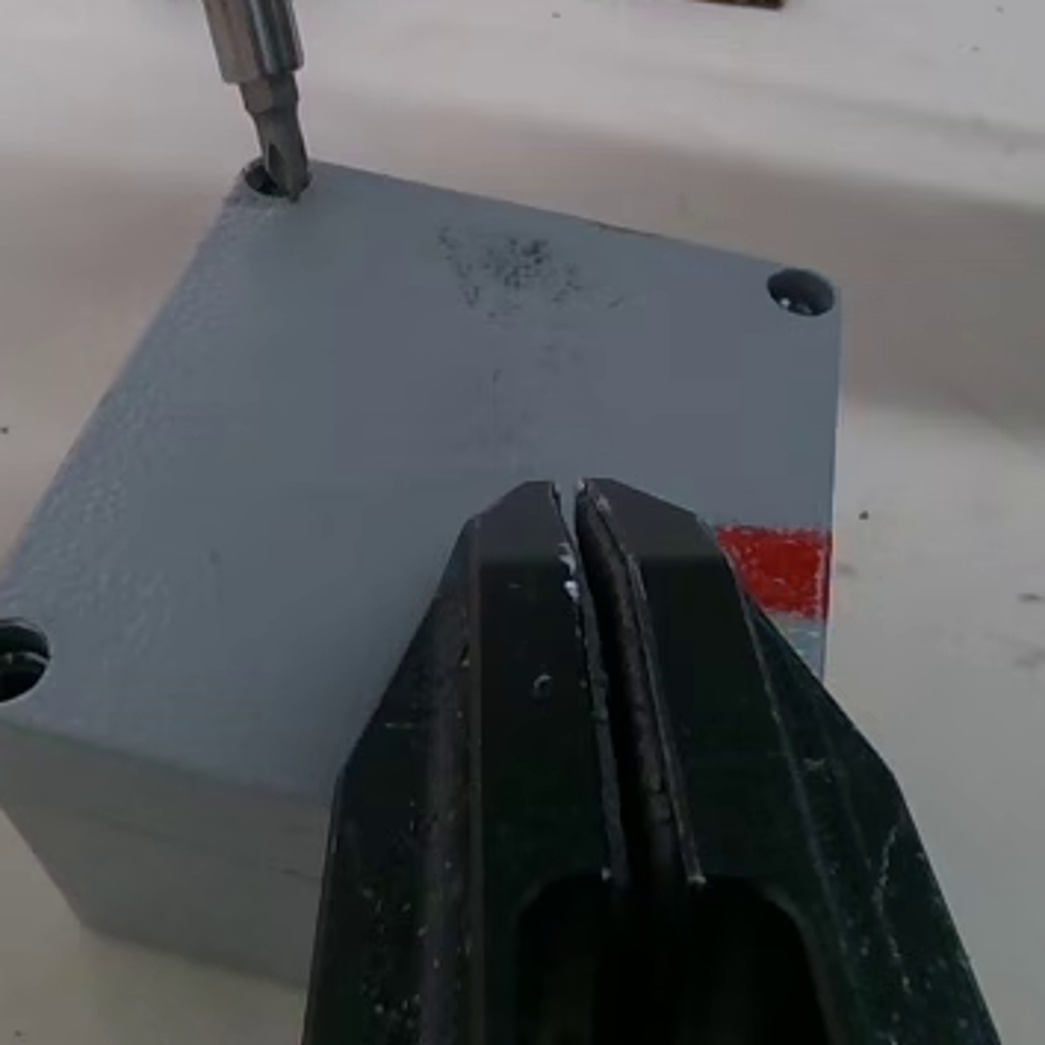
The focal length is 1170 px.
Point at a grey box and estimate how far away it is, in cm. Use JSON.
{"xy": [382, 352], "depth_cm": 12.1}
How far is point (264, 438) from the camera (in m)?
0.112
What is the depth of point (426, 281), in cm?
12.8
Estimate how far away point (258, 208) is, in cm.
13.3
